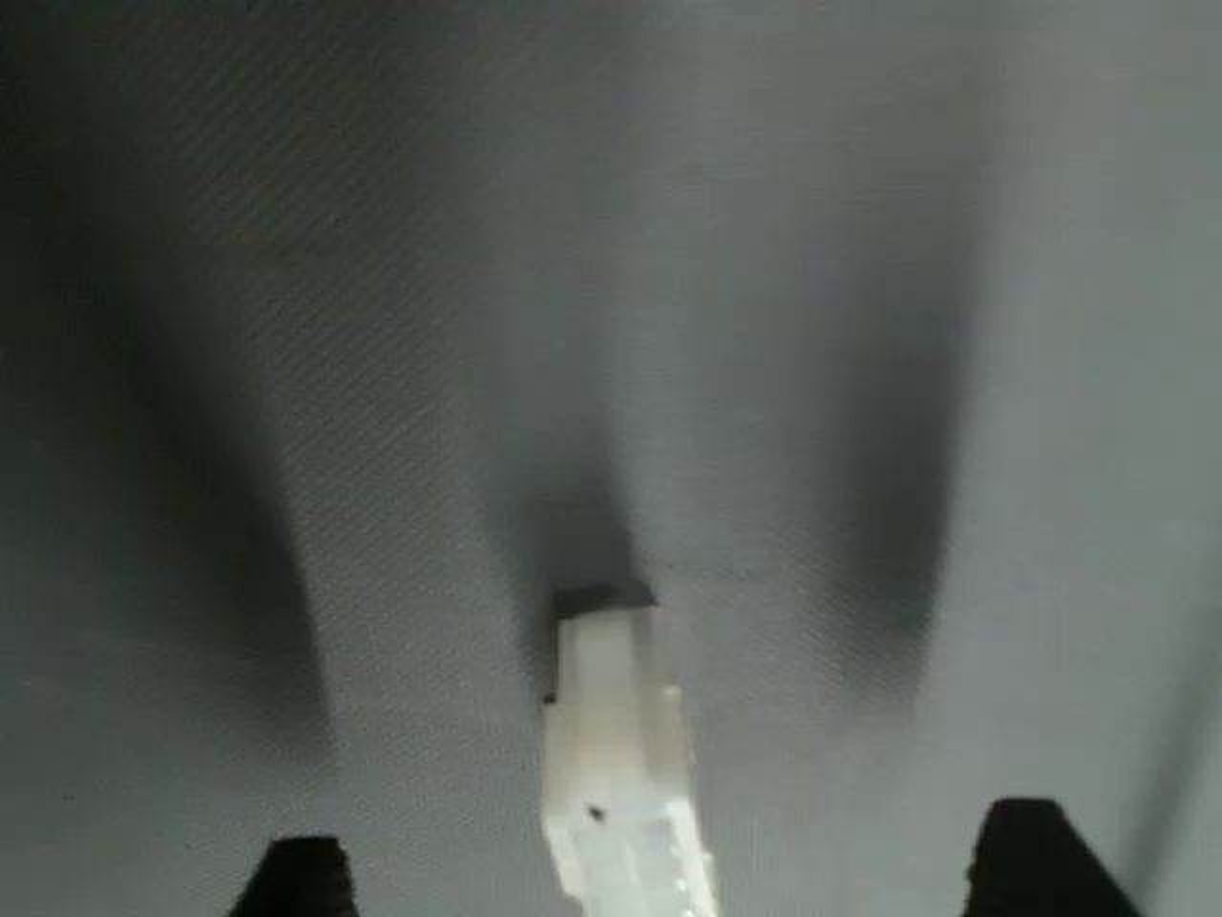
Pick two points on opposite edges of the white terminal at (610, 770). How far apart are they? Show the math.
Actual size ≈ 1.2 cm
Edges: (541, 784), (689, 756)
Size in pixels = √((689 − 541)² + (784 − 756)²) = 151 px
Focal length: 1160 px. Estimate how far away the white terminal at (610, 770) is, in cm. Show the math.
Depth = focal length × actual size / size in pixels = 1160 × 1.2 / 151 = 9.2 cm
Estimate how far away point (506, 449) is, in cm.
10.3
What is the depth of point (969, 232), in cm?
9.4
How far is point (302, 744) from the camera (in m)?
0.121
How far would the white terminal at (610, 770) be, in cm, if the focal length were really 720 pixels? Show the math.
Depth = focal length × actual size / size in pixels = 720 × 1.2 / 151 = 5.7 cm
